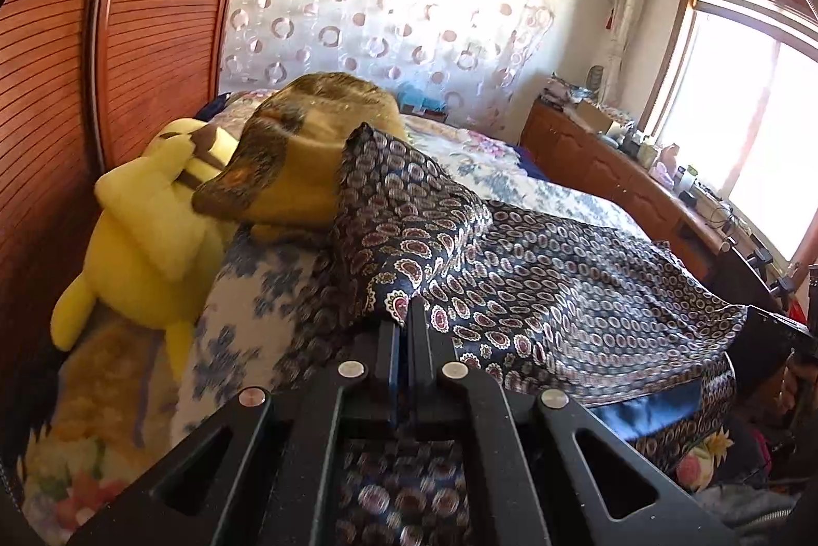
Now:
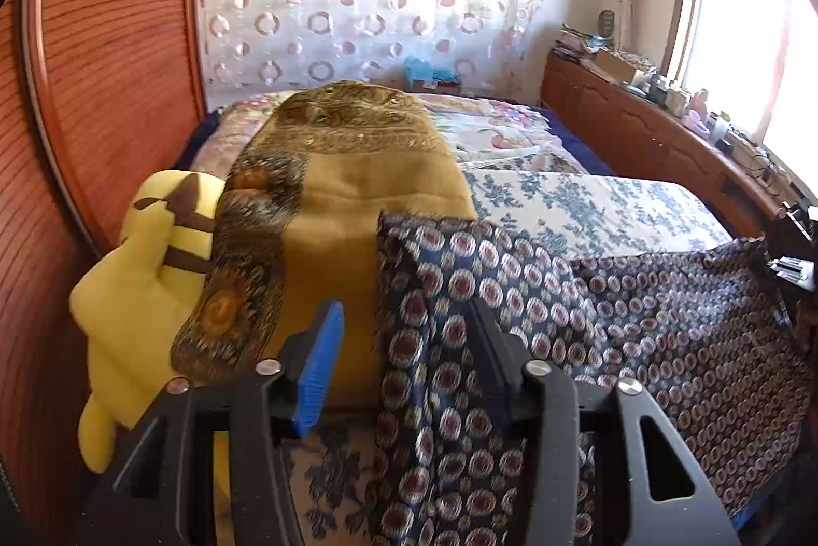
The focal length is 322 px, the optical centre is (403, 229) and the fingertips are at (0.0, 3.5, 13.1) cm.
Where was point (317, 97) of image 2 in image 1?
[322, 79]
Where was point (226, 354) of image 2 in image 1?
[235, 190]
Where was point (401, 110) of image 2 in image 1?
[377, 98]
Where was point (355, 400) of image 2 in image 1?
[315, 223]
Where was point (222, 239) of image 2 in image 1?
[247, 140]
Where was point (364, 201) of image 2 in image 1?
[340, 138]
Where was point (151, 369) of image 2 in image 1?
[157, 238]
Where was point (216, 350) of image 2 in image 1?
[229, 189]
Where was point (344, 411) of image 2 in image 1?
[304, 228]
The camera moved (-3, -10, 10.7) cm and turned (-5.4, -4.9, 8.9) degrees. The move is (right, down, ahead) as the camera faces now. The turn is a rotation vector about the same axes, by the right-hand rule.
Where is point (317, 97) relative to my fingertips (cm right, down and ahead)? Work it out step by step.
Match in image 1: (322, 79)
Lens distortion: too large to triangulate
Estimated depth ≈ 27.9 cm
Right of the camera ≈ -8.2 cm
Down from the camera ≈ -12.5 cm
From the fingertips = (right, down, depth) - fingertips = (-8.2, -12.5, 27.9) - (0.0, 3.5, 13.1) = (-8.2, -16.0, 14.8) cm
Between the fingers? no
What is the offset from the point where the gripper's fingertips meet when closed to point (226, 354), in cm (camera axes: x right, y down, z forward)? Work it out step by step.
Match in image 1: (235, 190)
Lens distortion: too large to triangulate
Estimated depth ≈ 14.3 cm
Right of the camera ≈ -9.4 cm
Down from the camera ≈ 6.7 cm
From the fingertips = (right, down, depth) - fingertips = (-9.4, 6.7, 14.3) - (0.0, 3.5, 13.1) = (-9.4, 3.2, 1.2) cm
Between the fingers? no
